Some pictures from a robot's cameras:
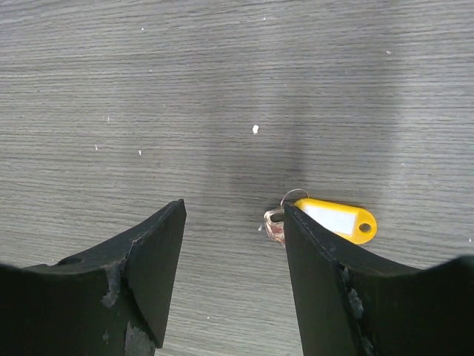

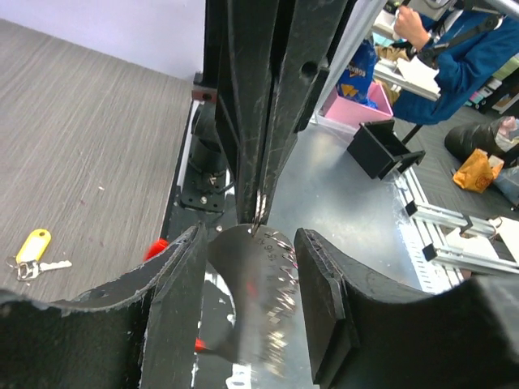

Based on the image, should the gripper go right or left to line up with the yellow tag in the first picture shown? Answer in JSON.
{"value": "right"}
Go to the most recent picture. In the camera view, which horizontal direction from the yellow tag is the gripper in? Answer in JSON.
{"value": "right"}
